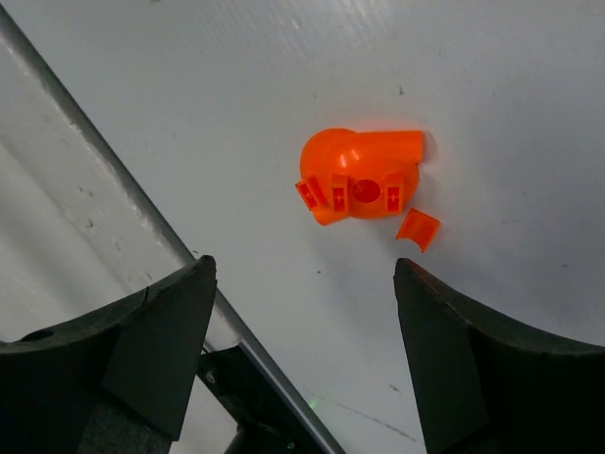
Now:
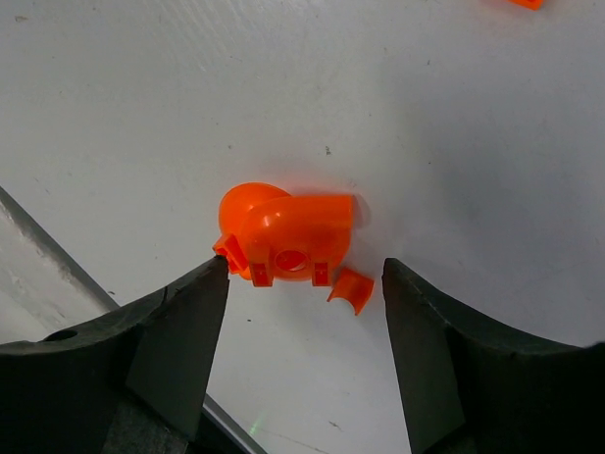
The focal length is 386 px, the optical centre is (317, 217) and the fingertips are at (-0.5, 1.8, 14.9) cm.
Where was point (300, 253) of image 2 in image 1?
[374, 183]
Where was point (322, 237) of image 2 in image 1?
[394, 166]
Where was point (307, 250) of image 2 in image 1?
[381, 179]
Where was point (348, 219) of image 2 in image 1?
[418, 152]
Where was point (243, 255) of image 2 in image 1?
[321, 191]
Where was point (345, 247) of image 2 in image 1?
[414, 183]
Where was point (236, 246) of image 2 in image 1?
[316, 184]
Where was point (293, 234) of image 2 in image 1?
[369, 165]
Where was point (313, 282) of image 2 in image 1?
[385, 210]
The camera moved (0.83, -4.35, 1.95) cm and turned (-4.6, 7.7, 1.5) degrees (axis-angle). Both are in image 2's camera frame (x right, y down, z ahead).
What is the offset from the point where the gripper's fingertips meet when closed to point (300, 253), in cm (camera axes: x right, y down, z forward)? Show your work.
In image 1: (374, 183)
Lens distortion: small
With the camera's turn undone = (374, 183) rotated by (4.6, -7.7, -1.5) degrees = (321, 151)
Parallax in y = 151 - 253 = -102 px
Pixels from centre = 151 - 217 = -66 px
Depth = (focal length · move down - pixels from centre · move ahead) / parallax = (386 · (-4.35) - (-66) · 1.95) / (-102) = (-1679.1 - (-128.7)) / (-102) = -1550.4 / (-102) = 15.2 cm
Right of the camera = (x - centre x) · depth / focal length = (300 - 317) · 15.2 / 386 = -0.7 cm
Down from the camera = (y - centre y) · depth / focal length = (253 - 217) · 15.2 / 386 = 1.4 cm
Offset = (right, down, depth) - fingertips = (-0.7, 1.4, 15.2) - (-0.5, 1.8, 14.9) = (-0.2, -0.4, 0.3) cm
If I closed now, would that point be between the fingertips? maybe
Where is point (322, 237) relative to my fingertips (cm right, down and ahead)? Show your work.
In image 1: (394, 166)
Lens distortion: small
With the camera's turn undone = (394, 166) rotated by (4.6, -7.7, -1.5) degrees = (340, 134)
Parallax in y = 134 - 237 = -103 px
Pixels from centre = 134 - 217 = -83 px
Depth = (focal length · move down - pixels from centre · move ahead) / parallax = (386 · (-4.35) - (-83) · 1.95) / (-103) = (-1679.1 - (-161.85)) / (-103) = -1517.25 / (-103) = 14.7 cm
Right of the camera = (x - centre x) · depth / focal length = (322 - 317) · 14.7 / 386 = 0.2 cm
Down from the camera = (y - centre y) · depth / focal length = (237 - 217) · 14.7 / 386 = 0.8 cm
Offset = (right, down, depth) - fingertips = (0.2, 0.8, 14.7) - (-0.5, 1.8, 14.9) = (0.7, -1.0, -0.2) cm
If I closed now, would that point be between the fingertips? maybe
